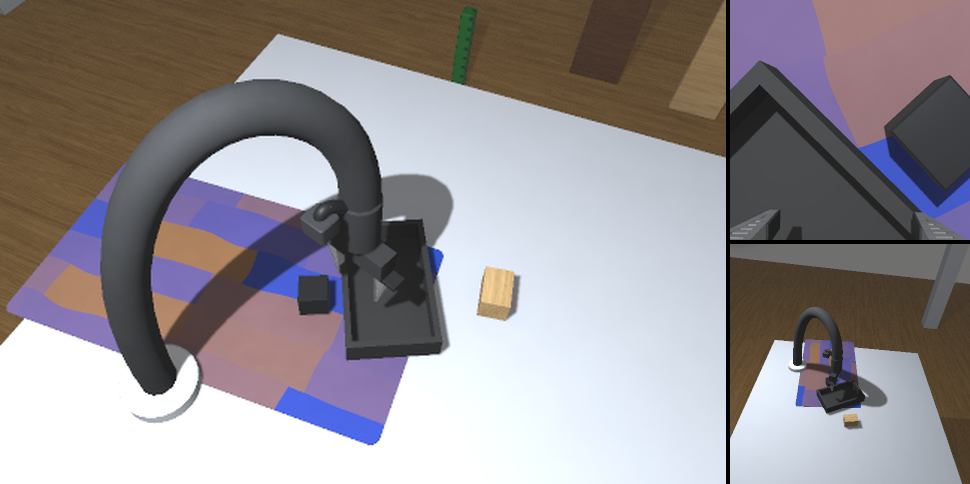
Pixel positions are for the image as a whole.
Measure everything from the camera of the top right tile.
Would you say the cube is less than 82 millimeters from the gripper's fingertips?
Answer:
Yes.
